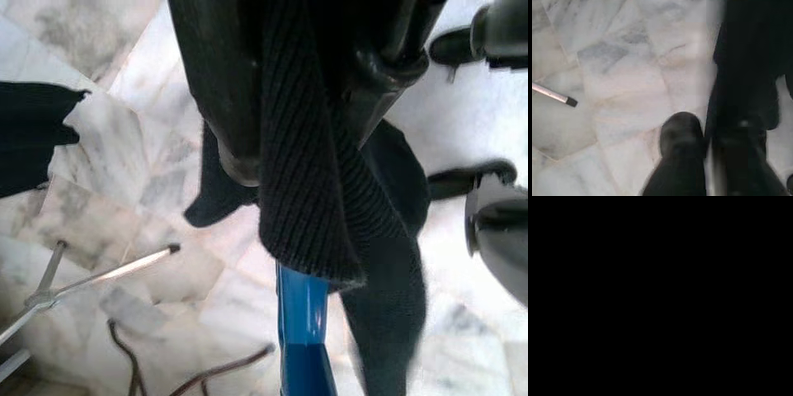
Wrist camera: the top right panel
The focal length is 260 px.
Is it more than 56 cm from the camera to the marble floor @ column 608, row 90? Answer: Yes
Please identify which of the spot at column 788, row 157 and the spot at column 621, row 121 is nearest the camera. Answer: The spot at column 788, row 157
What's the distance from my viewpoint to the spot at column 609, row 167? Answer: 79.2 cm
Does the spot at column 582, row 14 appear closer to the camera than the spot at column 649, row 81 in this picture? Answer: No
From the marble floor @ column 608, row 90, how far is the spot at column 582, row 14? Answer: 29.9 cm
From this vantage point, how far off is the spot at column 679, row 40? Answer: 80.8 cm
